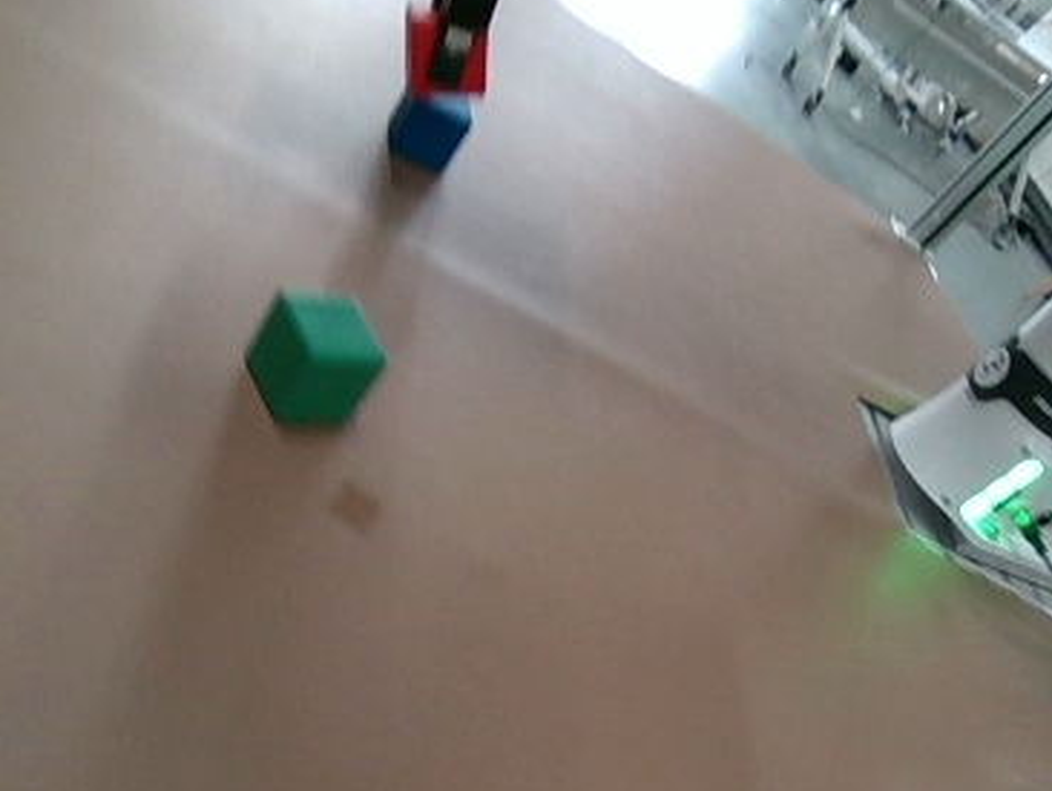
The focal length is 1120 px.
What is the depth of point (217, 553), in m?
0.52
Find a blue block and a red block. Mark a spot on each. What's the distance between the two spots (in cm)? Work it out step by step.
Blue block: pixel (429, 125), depth ~ 86.1 cm
Red block: pixel (423, 24), depth ~ 80.3 cm
Gap in the image plane ~ 5.3 cm
Depth gap = 86.1 - 80.3 = 5.8 cm
Total distance = sqrt(gap in the image plane**2 + depth gap**2) = sqrt(5.3**2 + 5.8**2) = 7.9 cm
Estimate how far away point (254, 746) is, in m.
0.46
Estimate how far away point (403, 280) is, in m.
0.78
